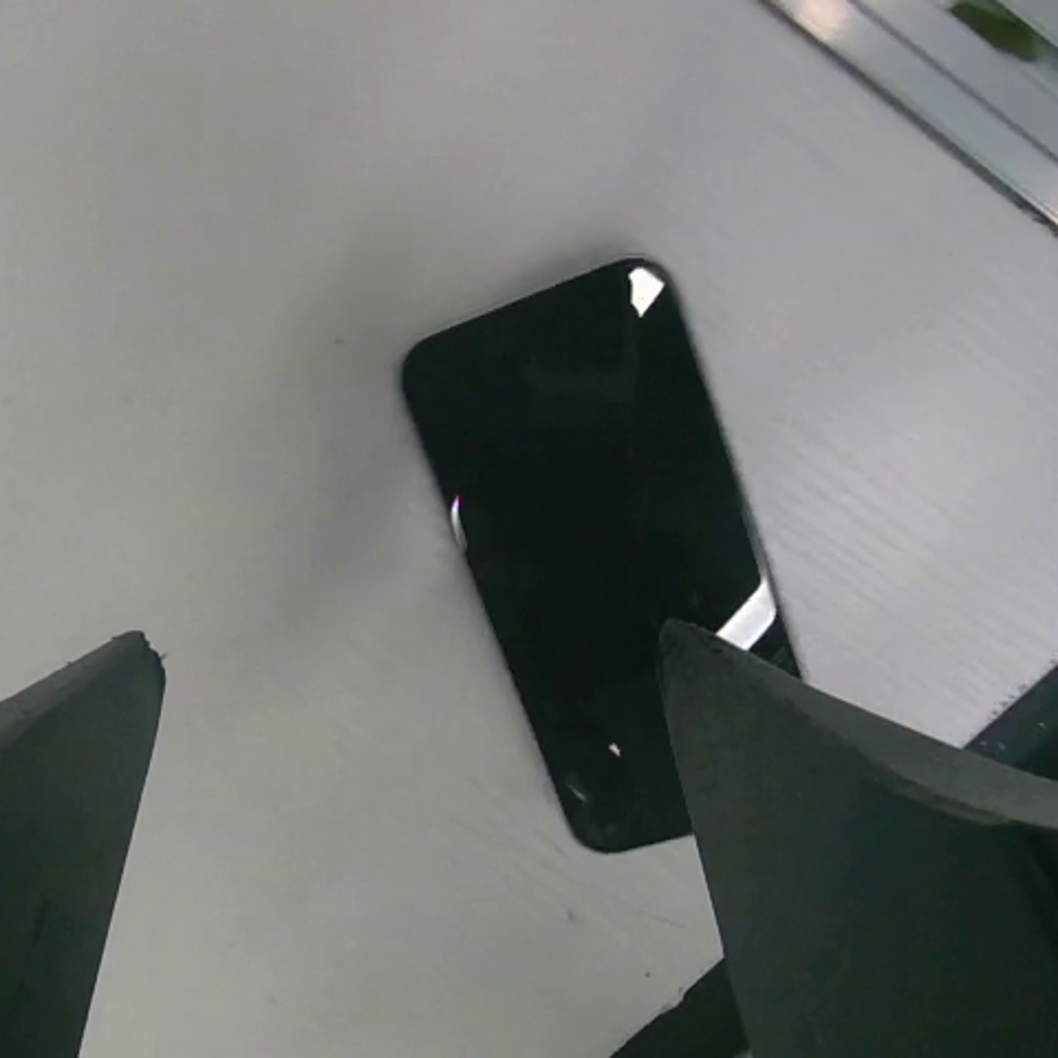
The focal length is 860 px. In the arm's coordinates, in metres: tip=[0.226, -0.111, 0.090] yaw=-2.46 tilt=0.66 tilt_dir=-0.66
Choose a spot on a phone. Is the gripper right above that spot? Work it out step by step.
Phone: pixel (563, 417)
Going straight down, the gripper lands at: (462, 541)
Offset right in the image ≈ 0.024 m
Offset up in the image ≈ 0.032 m
Image right, in the arm's axes = (cos(yaw), sin(yaw)) = (cos(-2.46), sin(-2.46)) = (-0.777, -0.630)
Image up, in the arm's axes = (-sin(yaw), cos(yaw)) = (0.630, -0.777)
Move = offset right * image right + offset up * image up = 0.024 * (-0.777, -0.630) + 0.032 * (0.630, -0.777) = (0.002, -0.040) m
Goal = tip + move = (0.226, -0.111) + (0.002, -0.040) = (0.228, -0.151) m
Length of the move = sqrt(0.002^2 + (-0.040)^2) = 0.040 m
Lined up (within 0.02 m)? 0.040 >= 0.02, so no
